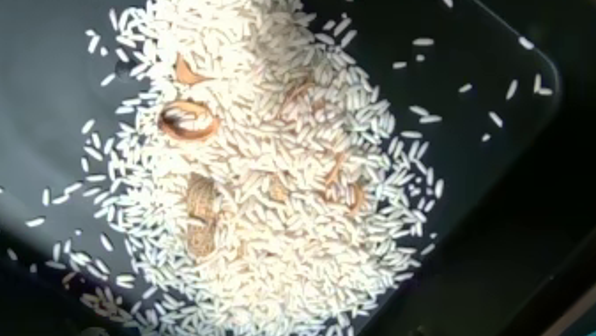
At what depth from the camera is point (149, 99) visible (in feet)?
0.601

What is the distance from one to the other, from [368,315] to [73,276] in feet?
0.359

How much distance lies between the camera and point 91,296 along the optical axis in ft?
0.675

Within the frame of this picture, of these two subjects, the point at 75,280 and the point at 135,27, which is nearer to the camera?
the point at 135,27

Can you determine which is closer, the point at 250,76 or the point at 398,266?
the point at 250,76

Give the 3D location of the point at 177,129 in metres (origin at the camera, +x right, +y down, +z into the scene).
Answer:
(-0.040, -0.013, 0.186)

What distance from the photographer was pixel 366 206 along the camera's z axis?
0.200 m

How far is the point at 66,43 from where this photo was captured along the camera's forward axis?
176mm

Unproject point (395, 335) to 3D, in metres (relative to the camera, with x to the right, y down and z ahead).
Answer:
(0.035, 0.061, 0.213)

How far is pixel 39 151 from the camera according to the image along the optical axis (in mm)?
187

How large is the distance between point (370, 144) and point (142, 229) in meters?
0.084

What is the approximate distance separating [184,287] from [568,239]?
12.6 cm

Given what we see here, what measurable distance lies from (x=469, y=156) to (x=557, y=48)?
0.143ft

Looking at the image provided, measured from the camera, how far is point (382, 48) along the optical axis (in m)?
0.186

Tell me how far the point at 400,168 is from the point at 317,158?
0.099 ft

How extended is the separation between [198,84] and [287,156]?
0.122 ft

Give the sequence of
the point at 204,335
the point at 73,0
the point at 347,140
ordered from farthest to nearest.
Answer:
1. the point at 204,335
2. the point at 347,140
3. the point at 73,0

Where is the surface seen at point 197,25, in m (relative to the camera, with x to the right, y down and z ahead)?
(-0.032, -0.044, 0.176)

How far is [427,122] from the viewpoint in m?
0.195

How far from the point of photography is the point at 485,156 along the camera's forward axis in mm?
201

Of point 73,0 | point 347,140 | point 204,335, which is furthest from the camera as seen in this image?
point 204,335

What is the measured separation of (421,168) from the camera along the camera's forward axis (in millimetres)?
200

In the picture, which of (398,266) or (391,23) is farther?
(398,266)
